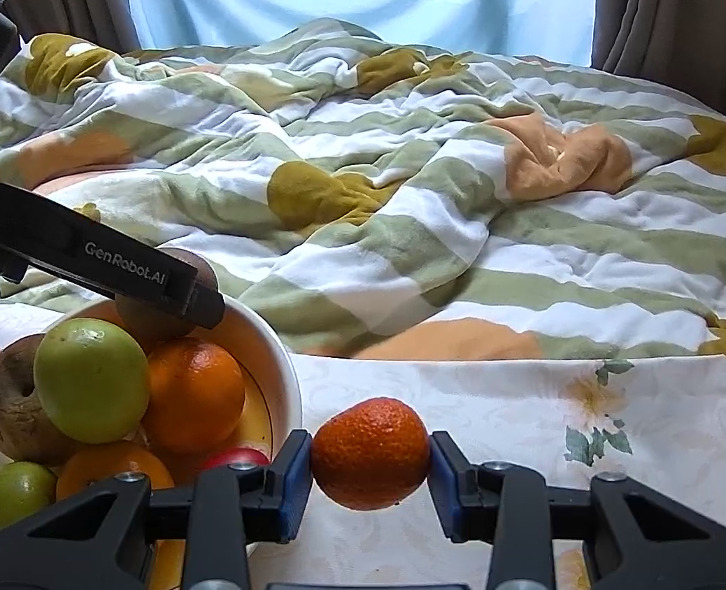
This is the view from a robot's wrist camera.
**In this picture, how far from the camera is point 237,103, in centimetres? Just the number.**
83.3

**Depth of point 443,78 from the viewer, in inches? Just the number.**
34.2

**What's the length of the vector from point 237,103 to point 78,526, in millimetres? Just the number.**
859

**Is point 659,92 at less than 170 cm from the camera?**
yes

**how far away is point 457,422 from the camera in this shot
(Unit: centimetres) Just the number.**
25.3

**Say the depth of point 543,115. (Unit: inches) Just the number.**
31.2

